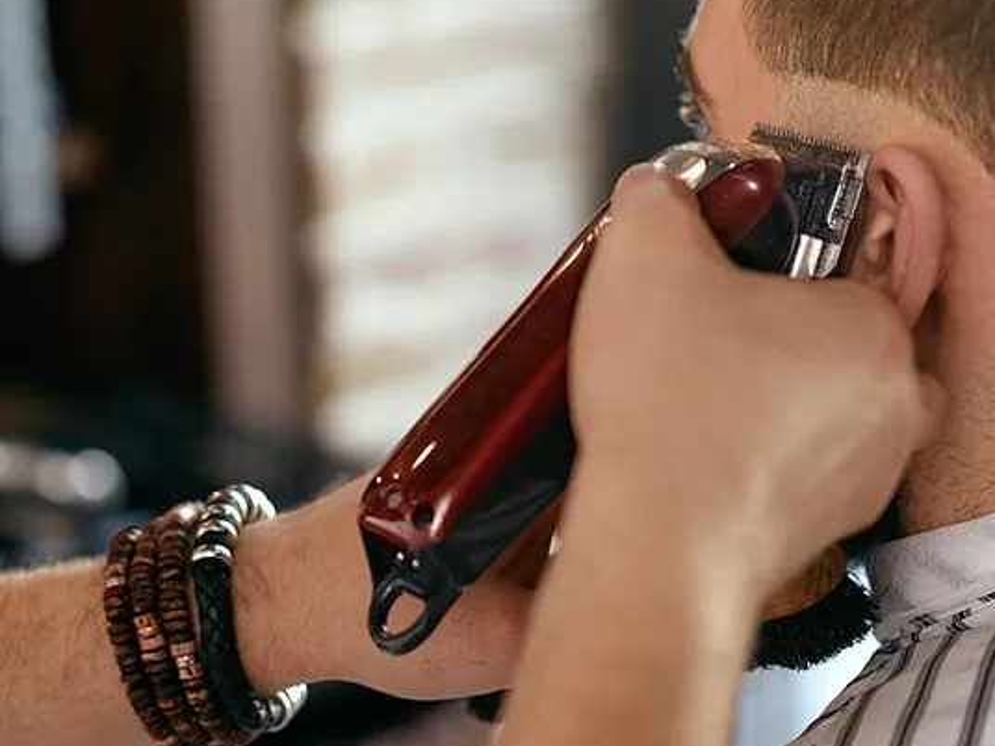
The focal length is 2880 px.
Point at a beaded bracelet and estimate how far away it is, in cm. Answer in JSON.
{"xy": [221, 613], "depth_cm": 76.8}
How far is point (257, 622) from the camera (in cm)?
77.3
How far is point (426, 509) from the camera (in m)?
0.64
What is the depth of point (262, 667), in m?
0.77
